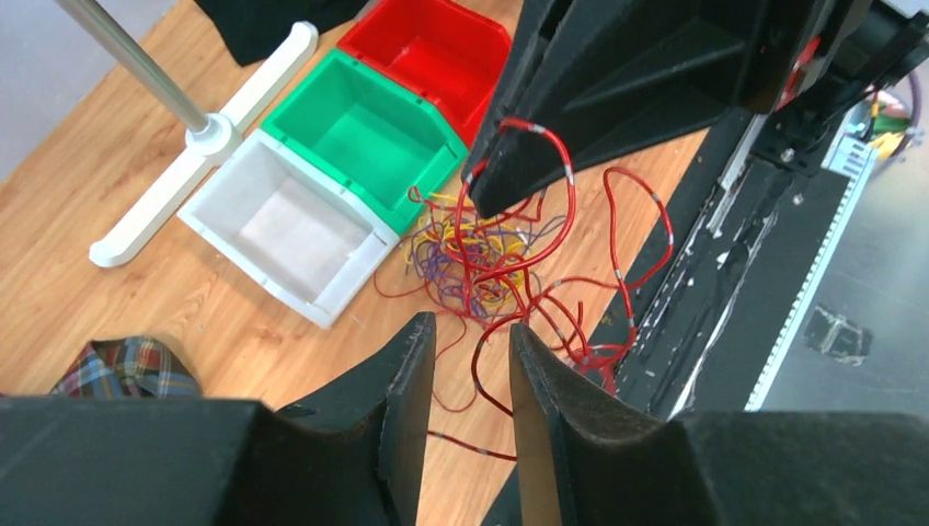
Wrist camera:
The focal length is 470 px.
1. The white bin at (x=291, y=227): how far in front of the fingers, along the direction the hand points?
Estimated 294 mm.
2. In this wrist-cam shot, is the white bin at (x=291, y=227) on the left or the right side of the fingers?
My answer: left.
